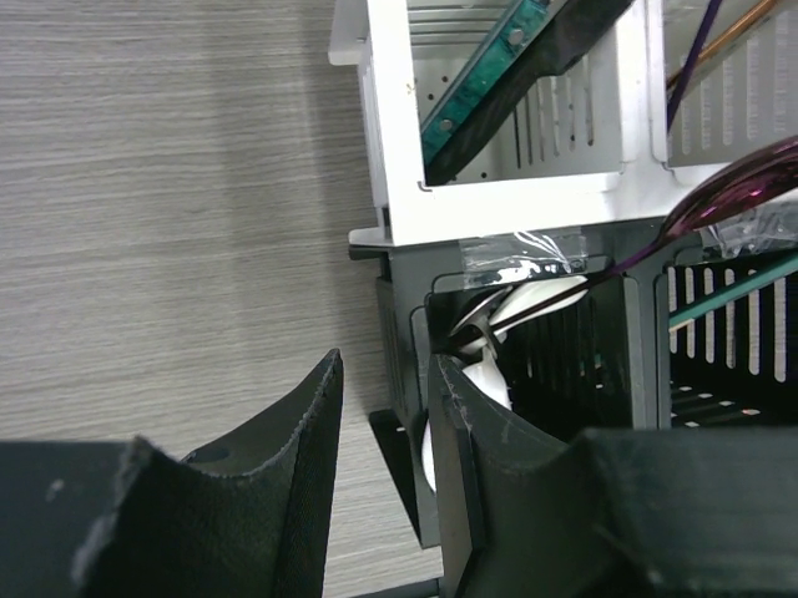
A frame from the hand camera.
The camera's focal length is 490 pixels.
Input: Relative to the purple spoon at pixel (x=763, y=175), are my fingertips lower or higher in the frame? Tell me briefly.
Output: The fingertips are lower in the frame.
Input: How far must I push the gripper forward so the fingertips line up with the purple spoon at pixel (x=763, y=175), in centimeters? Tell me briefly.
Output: Looks like 3.3cm.
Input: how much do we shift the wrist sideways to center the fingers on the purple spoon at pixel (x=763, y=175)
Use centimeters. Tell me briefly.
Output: 10.6cm right.
